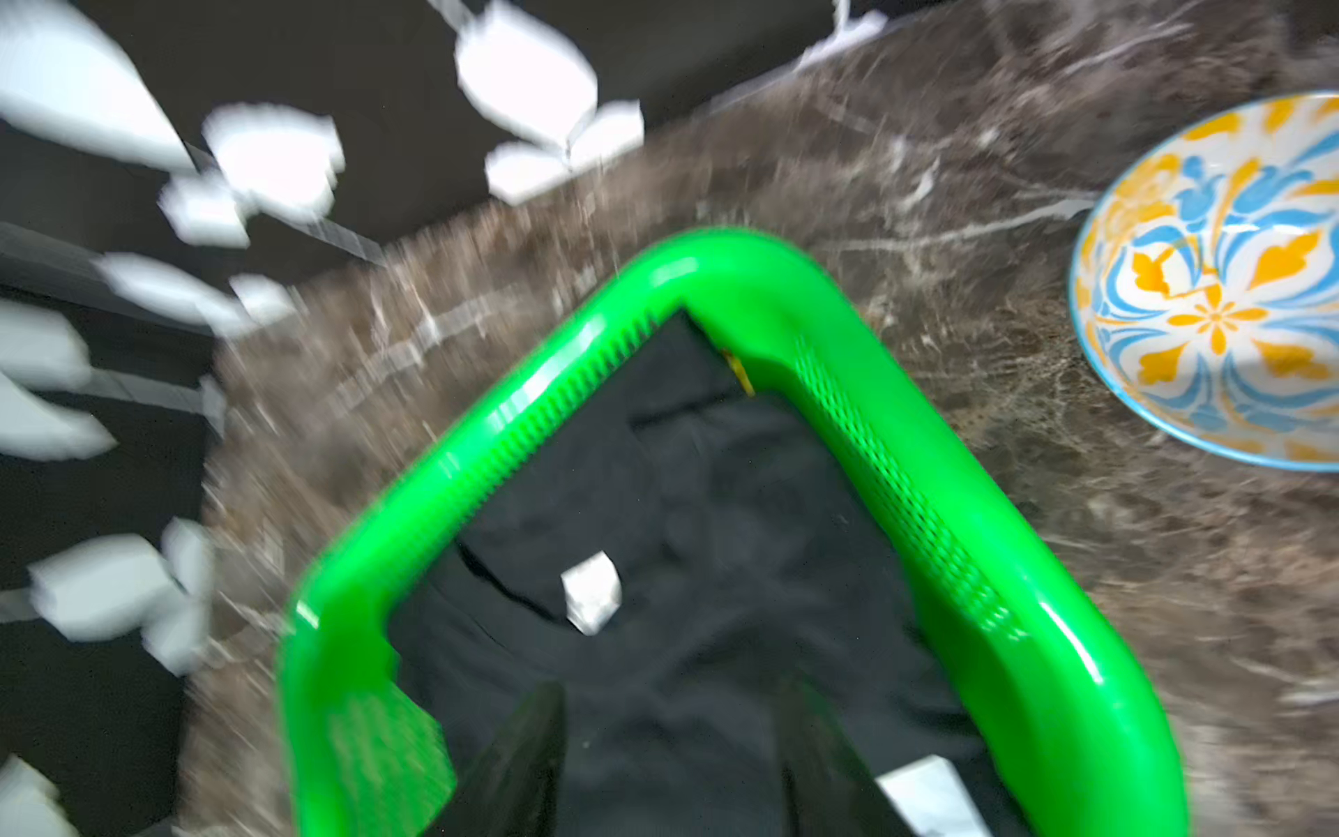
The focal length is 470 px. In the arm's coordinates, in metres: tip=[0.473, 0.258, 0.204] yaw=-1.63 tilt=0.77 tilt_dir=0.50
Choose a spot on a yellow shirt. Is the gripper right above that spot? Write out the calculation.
Yellow shirt: at (743, 377)
Spot straight below the gripper: (802, 597)
Gap right in the image ≈ -0.027 m
Gap up in the image ≈ 0.101 m
Image right, in the arm's axes = (cos(yaw), sin(yaw)) = (cos(-1.63), sin(-1.63)) = (-0.059, -0.998)
Image up, in the arm's axes = (-sin(yaw), cos(yaw)) = (0.998, -0.059)
Move = gap right × image right + gap up × image up = -0.027 × (-0.059, -0.998) + 0.101 × (0.998, -0.059) = (0.102, 0.021) m
Goal = tip + move = (0.473, 0.258) + (0.102, 0.021) = (0.575, 0.279) m
Distance to move = √(0.102² + 0.021²) = 0.104 m
Lined up (within 0.02 m)? 0.104 ≥ 0.02, so no
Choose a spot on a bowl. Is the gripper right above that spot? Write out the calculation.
Bowl: at (1218, 290)
Spot straight below the gripper: (802, 597)
Gap right in the image ≈ 0.168 m
Gap up in the image ≈ 0.122 m
Image right, in the arm's axes = (cos(yaw), sin(yaw)) = (cos(-1.63), sin(-1.63)) = (-0.059, -0.998)
Image up, in the arm's axes = (-sin(yaw), cos(yaw)) = (0.998, -0.059)
Move = gap right × image right + gap up × image up = 0.168 × (-0.059, -0.998) + 0.122 × (0.998, -0.059) = (0.112, -0.175) m
Goal = tip + move = (0.473, 0.258) + (0.112, -0.175) = (0.585, 0.083) m
Distance to move = √(0.112² + (-0.175)²) = 0.208 m
Lined up (within 0.02 m)? 0.208 ≥ 0.02, so no
